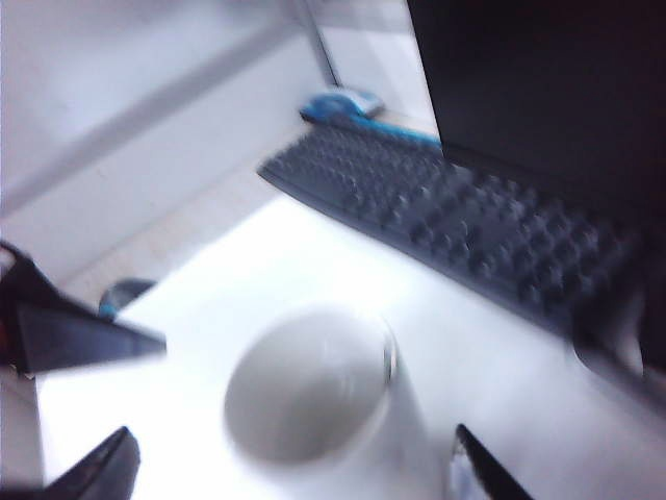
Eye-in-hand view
How far must I push the gripper forward so the fingertips line up with the cup seen at (x=313, y=396)? I need it in m. Just the number.
0.120
